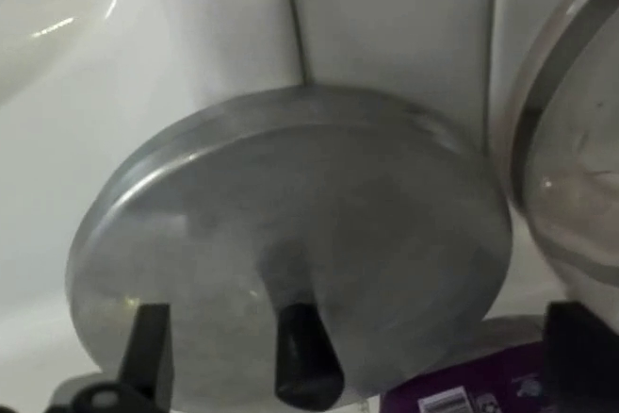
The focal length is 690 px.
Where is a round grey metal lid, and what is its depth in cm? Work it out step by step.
Position in the image: (304, 207)
Edges: (70, 301), (504, 202)
Apparent span = √((504 − 70)² + (301 − 202)²) = 445 px
True span ≈ 14.3 cm
Depth = focal length × true span ÷ apparent span = 690 × 14.3 ÷ 445 = 22.2 cm
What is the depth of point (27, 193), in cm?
31.4
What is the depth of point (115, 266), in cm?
21.6
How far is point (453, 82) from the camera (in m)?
0.211
